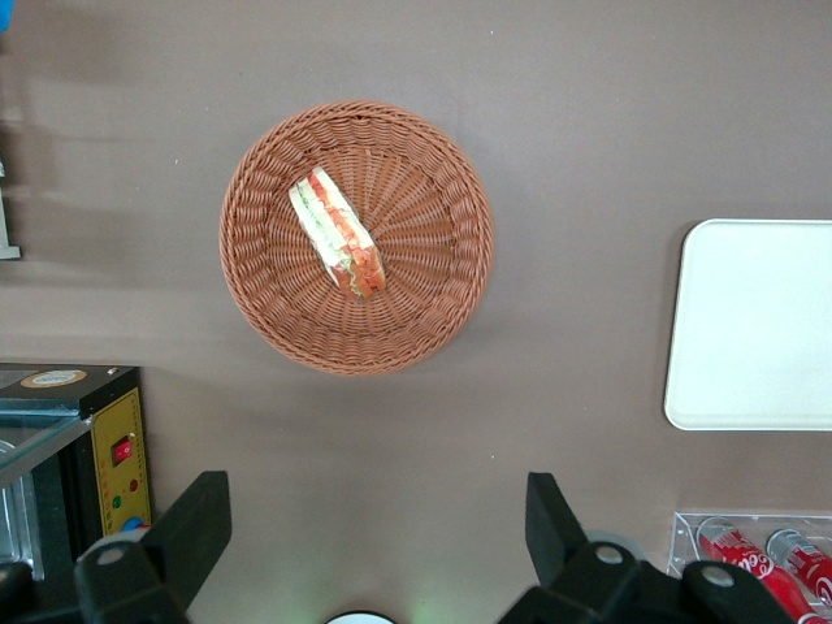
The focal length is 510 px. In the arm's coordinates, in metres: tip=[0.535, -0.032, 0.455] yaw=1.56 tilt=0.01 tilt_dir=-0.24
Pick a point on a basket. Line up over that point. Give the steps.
Basket: pixel (442, 313)
Where the gripper would land: (408, 296)
Error right in the image: about 0.039 m
Error up in the image: about -0.018 m
Image right, in the arm's axes = (cos(yaw), sin(yaw)) = (cos(1.56), sin(1.56)) = (0.011, 1.000)
Image up, in the arm's axes = (-sin(yaw), cos(yaw)) = (-1.000, 0.011)
Move = error right * image right + error up * image up = 0.039 * (0.011, 1.000) + (-0.018) * (-1.000, 0.011) = (0.018, 0.039) m
Target = tip + move = (0.535, -0.032) + (0.018, 0.039) = (0.553, 0.007) m
Distance to move = sqrt(0.018^2 + 0.039^2) = 0.043 m
Lined up already (within 0.02 m)? 0.043 >= 0.02, so no
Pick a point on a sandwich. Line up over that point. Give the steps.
Sandwich: pixel (339, 234)
Where the gripper would land: (408, 296)
Error right in the image: about -0.064 m
Error up in the image: about 0.075 m
Image right, in the arm's axes = (cos(yaw), sin(yaw)) = (cos(1.56), sin(1.56)) = (0.011, 1.000)
Image up, in the arm's axes = (-sin(yaw), cos(yaw)) = (-1.000, 0.011)
Move = error right * image right + error up * image up = -0.064 * (0.011, 1.000) + 0.075 * (-1.000, 0.011) = (-0.076, -0.063) m
Target = tip + move = (0.535, -0.032) + (-0.076, -0.063) = (0.459, -0.095) m
Distance to move = sqrt((-0.076)^2 + (-0.063)^2) = 0.099 m
Lined up already (within 0.02 m)? 0.099 >= 0.02, so no
